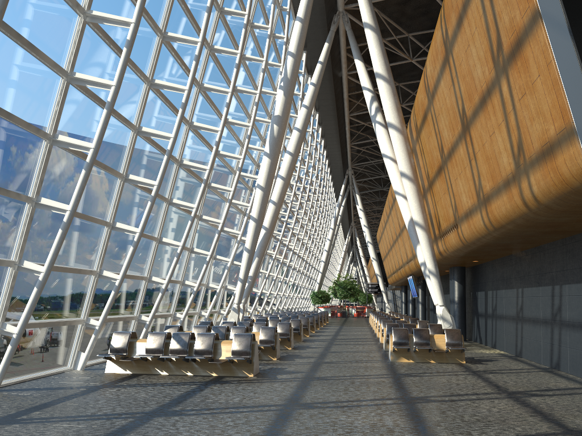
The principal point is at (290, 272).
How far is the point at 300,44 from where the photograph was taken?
1669 cm

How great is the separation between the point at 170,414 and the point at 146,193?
7285 millimetres

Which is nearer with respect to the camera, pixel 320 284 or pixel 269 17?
pixel 269 17

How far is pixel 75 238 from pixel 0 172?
8.33ft

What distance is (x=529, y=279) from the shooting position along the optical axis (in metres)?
13.6

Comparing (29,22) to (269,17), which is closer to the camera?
(29,22)

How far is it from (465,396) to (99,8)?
938 cm

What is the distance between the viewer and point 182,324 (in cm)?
1645

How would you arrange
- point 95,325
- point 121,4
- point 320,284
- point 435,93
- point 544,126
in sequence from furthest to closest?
point 320,284, point 435,93, point 95,325, point 121,4, point 544,126

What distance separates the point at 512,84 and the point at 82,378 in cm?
939

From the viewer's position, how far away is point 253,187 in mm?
22000

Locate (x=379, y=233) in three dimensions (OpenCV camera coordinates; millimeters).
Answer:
(7376, -3284, 41822)

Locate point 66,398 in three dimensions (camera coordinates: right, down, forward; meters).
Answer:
(-3.55, 2.00, 7.90)

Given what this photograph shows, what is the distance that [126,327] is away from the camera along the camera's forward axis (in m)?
13.5

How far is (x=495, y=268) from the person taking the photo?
16921 millimetres

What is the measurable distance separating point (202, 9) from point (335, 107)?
2008 centimetres

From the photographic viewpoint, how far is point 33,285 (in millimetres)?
9228

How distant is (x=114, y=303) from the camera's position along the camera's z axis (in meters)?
12.5

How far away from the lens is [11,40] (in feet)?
24.0

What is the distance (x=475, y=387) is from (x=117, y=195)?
850 cm

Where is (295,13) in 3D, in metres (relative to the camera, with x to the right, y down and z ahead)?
(0.18, -11.25, 21.74)

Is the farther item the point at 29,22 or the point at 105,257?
the point at 105,257

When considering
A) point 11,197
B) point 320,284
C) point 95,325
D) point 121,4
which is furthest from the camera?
point 320,284
